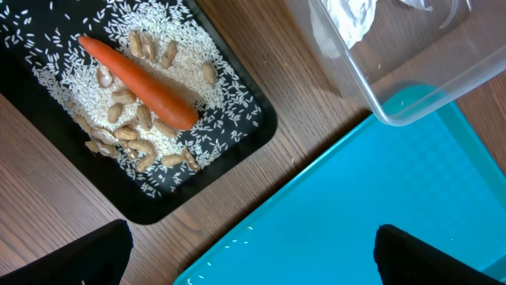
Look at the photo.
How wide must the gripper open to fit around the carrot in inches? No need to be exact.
1 inch
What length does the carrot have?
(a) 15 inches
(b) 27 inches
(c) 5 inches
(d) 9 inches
c
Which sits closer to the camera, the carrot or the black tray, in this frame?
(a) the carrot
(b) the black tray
a
